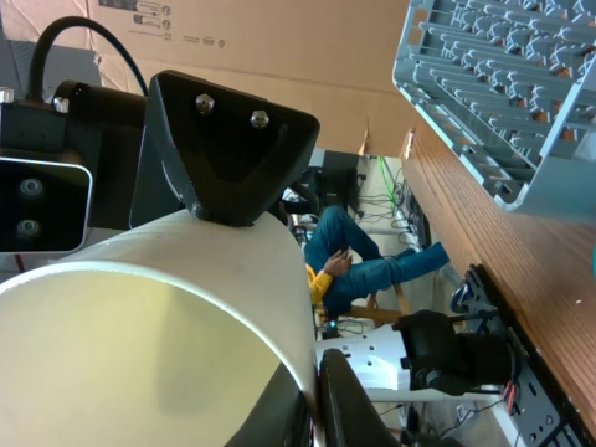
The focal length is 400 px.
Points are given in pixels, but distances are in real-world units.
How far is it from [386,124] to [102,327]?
2.825 ft

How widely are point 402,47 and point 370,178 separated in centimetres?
280.9

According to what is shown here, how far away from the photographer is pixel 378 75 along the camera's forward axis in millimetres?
849

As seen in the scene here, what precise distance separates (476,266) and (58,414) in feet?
2.036

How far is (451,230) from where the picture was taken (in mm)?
708

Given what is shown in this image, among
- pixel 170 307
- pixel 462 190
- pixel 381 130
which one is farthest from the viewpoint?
pixel 381 130

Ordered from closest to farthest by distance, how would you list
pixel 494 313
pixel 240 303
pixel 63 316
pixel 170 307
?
pixel 240 303, pixel 63 316, pixel 170 307, pixel 494 313

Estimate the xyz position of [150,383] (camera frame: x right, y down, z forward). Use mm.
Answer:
(-43, 47, 121)

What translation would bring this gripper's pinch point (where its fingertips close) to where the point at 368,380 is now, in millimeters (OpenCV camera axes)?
(78, 146, 365)

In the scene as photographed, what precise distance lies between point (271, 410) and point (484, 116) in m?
0.629

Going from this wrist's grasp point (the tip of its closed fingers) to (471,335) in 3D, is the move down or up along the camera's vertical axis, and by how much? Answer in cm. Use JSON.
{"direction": "down", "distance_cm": 10.6}

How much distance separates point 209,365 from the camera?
134 millimetres

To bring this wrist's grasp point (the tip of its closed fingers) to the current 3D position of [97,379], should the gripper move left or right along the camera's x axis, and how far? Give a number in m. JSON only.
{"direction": "left", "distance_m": 0.056}

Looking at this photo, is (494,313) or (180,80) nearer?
(180,80)

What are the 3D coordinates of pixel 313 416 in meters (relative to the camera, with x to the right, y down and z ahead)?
(0.003, 0.035, 0.073)

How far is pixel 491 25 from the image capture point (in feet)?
1.947

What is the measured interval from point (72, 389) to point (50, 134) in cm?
10.9

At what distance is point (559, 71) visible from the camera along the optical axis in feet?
1.531

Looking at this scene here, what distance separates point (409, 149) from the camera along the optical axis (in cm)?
91.5

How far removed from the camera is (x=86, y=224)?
0.182 metres

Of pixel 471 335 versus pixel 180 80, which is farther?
pixel 471 335

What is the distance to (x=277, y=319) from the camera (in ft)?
0.244

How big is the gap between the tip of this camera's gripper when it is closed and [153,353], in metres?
0.057

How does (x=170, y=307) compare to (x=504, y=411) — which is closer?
(x=170, y=307)

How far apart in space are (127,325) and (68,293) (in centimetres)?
2.4

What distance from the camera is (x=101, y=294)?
0.357 feet

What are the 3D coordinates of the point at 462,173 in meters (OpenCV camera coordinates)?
(0.284, -0.087, 0.683)
